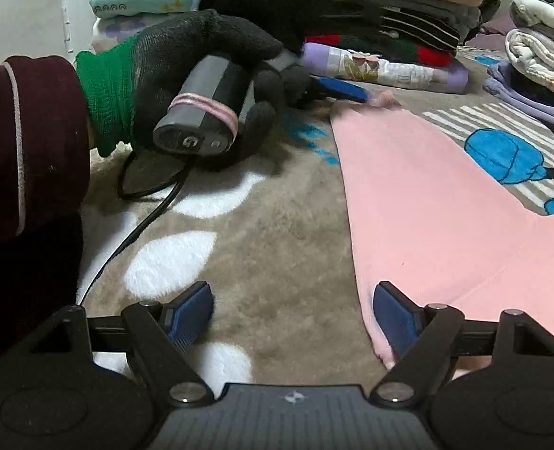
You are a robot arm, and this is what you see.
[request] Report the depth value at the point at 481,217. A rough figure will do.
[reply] Around 18 centimeters
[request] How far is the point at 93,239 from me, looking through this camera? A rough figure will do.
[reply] Around 18 centimeters
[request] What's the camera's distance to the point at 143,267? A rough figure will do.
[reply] Around 17 centimeters
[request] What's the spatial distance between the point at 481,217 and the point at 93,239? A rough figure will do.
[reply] Around 23 centimeters
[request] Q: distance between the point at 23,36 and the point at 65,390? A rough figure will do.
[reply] Around 158 centimeters
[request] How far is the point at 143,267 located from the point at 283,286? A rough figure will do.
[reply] Around 7 centimeters
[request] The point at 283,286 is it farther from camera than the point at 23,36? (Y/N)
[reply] N
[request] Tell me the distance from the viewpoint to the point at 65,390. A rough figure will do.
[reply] Around 5 centimeters
